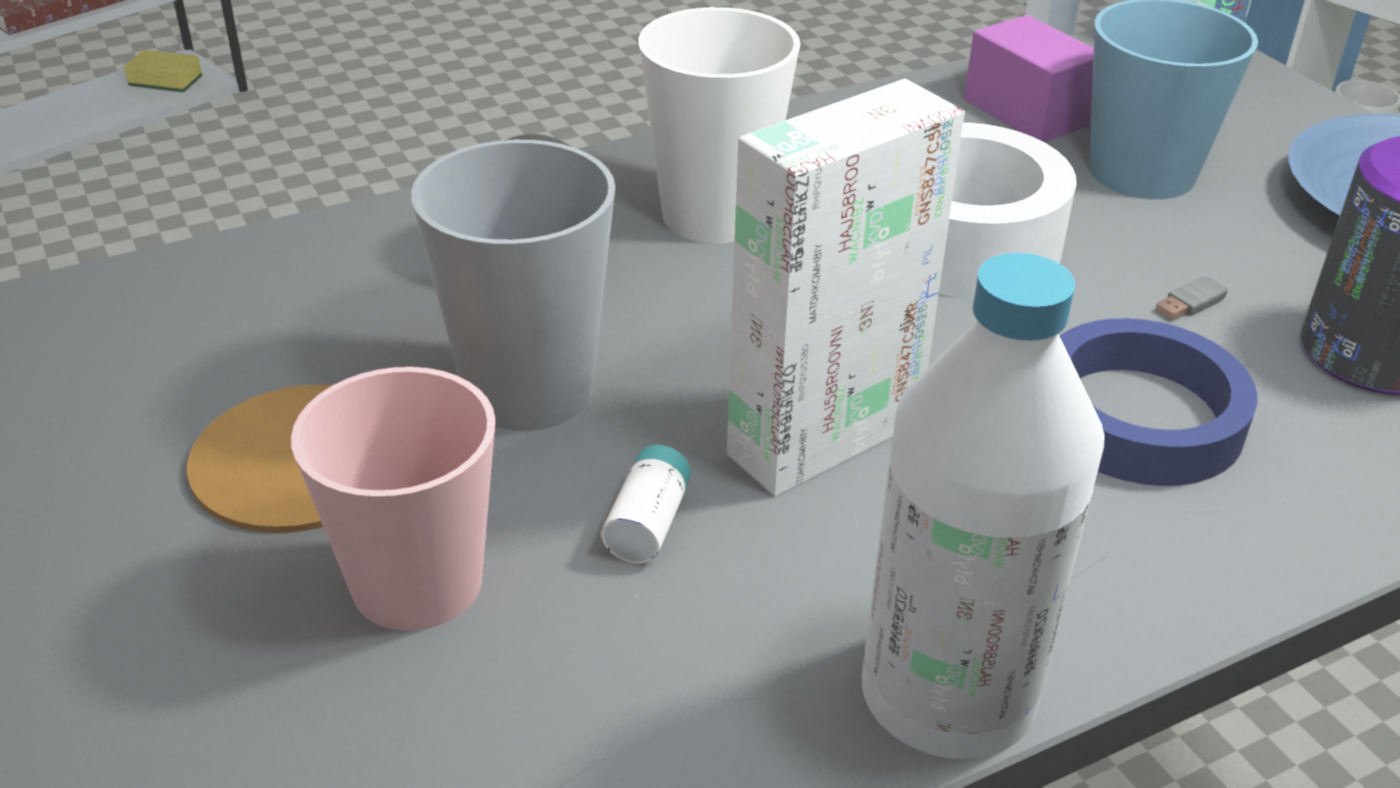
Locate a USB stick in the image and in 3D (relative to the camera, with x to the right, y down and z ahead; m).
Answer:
(1191, 298), at (0.264, -0.051, 0.776)

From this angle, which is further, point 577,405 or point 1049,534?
point 577,405

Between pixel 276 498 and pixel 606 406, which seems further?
pixel 606 406

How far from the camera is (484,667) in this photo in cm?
57.7

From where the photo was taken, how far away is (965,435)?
0.463 metres

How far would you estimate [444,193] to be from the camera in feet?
2.198

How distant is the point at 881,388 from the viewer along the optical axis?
2.181 feet

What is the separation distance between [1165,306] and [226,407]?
48.6 centimetres

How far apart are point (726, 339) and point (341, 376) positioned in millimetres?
196

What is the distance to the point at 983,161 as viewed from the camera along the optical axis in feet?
2.741

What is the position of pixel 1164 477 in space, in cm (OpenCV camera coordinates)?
(21.4, 3.8, 66.5)

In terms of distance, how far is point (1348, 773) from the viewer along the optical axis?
4.713 feet

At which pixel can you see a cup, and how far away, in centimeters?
[519,286], 62.7 centimeters

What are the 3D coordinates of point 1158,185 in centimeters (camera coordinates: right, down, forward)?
(27.4, -12.4, 86.3)

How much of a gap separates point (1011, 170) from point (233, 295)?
0.439 meters

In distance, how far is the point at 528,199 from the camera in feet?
2.275

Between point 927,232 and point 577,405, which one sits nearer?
point 927,232

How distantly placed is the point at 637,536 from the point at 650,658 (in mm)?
56

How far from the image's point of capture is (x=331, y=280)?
789mm
